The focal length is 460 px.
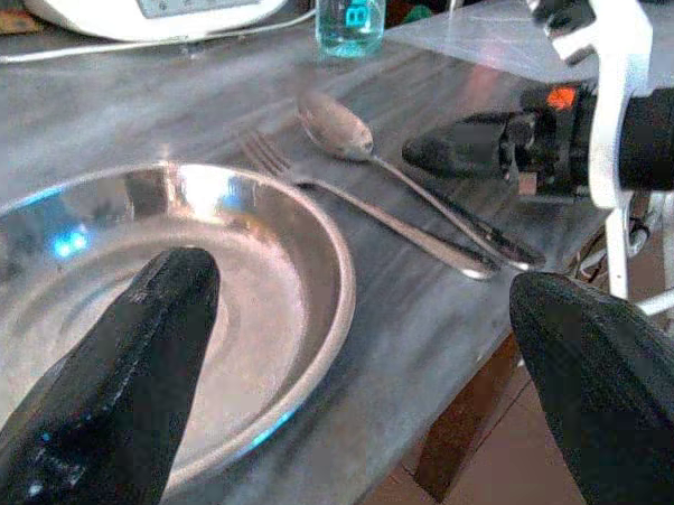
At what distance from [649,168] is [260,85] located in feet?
1.01

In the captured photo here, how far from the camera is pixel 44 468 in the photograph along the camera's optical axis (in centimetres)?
5.3

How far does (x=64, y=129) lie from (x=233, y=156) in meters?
0.13

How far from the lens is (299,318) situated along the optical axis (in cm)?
19.0

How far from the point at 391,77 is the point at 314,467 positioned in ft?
1.20

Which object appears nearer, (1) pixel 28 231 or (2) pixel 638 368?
(2) pixel 638 368

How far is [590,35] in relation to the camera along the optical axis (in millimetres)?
200

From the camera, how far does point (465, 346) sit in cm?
19.2

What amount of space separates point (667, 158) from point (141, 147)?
0.30 metres

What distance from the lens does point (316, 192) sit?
0.27 metres

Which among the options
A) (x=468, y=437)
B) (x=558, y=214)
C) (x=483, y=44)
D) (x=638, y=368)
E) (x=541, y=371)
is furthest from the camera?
(x=468, y=437)

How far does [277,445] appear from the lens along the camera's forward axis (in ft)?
0.51

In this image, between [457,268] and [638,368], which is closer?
[638,368]

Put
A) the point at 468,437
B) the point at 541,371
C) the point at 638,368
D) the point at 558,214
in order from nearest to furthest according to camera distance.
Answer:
1. the point at 638,368
2. the point at 541,371
3. the point at 558,214
4. the point at 468,437

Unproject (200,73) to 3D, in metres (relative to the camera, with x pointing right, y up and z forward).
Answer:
(-0.126, 0.167, 0.417)

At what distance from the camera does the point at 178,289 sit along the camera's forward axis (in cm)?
8.1

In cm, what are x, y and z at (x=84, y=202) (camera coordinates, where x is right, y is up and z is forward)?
(-11.8, 2.4, 20.9)

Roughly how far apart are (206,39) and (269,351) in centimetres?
41.9

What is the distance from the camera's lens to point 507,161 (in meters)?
0.24

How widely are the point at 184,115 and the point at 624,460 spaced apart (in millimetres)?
352

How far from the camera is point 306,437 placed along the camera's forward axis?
159 millimetres

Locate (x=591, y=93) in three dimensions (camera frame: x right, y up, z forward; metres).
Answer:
(0.120, 0.075, 0.212)

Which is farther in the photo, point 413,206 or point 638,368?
point 413,206
